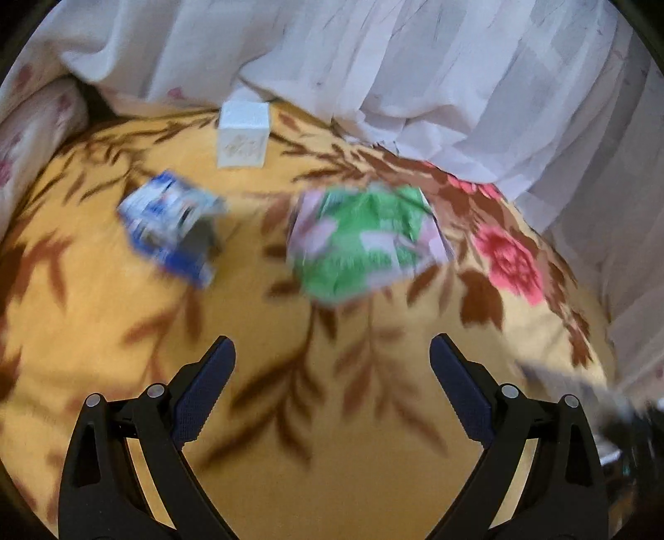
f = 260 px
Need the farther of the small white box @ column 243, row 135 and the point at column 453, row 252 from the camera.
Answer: the point at column 453, row 252
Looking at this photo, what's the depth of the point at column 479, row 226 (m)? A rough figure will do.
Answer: ~0.38 meters
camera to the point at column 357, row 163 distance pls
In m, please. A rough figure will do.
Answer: ~0.37 meters
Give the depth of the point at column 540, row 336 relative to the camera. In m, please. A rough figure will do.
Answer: ~0.27 meters
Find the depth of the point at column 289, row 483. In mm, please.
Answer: ~105 millimeters
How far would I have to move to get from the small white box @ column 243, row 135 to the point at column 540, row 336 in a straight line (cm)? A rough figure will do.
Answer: ~47 centimeters
